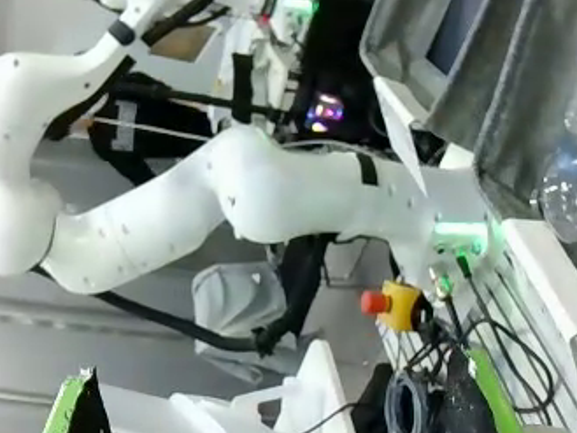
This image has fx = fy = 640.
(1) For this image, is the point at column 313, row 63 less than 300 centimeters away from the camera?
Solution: yes
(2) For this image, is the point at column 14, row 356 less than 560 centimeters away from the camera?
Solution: yes
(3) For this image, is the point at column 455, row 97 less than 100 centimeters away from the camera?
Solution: yes
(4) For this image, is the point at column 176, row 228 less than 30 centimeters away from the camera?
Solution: no
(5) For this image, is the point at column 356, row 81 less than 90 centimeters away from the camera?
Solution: no
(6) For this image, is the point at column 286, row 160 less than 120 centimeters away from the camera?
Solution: yes
